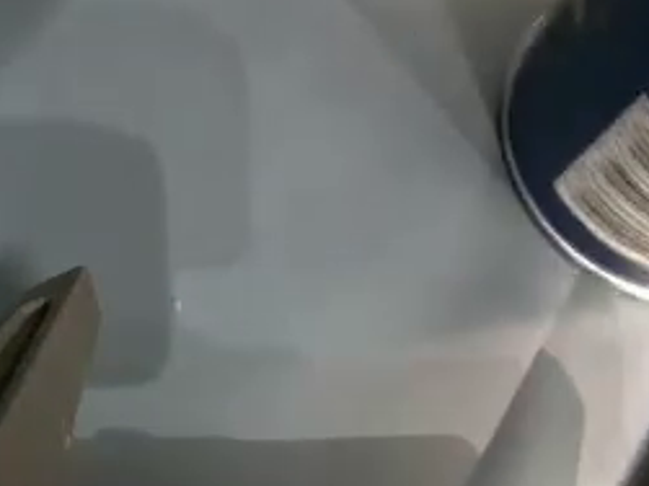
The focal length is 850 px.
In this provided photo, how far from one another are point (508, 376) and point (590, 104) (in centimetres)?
5.0

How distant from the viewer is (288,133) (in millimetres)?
166

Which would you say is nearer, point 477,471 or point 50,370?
point 50,370

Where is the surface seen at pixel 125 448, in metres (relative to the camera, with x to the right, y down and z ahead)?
(-0.034, 0.035, 0.144)

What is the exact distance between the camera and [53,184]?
158 millimetres

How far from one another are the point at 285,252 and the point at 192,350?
0.025 metres

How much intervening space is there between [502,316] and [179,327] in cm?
5.9

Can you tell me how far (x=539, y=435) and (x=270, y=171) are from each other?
0.070 meters

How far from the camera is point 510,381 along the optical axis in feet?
0.508

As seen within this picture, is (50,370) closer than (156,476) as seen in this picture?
Yes

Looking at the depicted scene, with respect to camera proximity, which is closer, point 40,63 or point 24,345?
point 24,345

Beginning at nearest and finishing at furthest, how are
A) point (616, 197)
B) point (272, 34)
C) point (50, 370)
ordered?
point (50, 370) → point (616, 197) → point (272, 34)

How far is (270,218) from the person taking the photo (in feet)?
0.526

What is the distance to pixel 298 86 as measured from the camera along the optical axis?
17.0 cm

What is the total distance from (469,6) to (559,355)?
0.074 metres

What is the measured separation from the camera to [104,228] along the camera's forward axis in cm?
15.6

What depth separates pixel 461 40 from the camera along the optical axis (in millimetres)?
177

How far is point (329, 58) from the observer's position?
0.172m

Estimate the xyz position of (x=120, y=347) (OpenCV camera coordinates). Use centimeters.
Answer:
(-3.6, 1.9, 15.0)

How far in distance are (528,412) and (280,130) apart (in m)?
0.070

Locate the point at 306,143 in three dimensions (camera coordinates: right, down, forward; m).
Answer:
(-0.003, -0.018, 0.166)

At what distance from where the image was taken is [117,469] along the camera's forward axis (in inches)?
5.62

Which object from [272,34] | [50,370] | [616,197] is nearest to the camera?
[50,370]
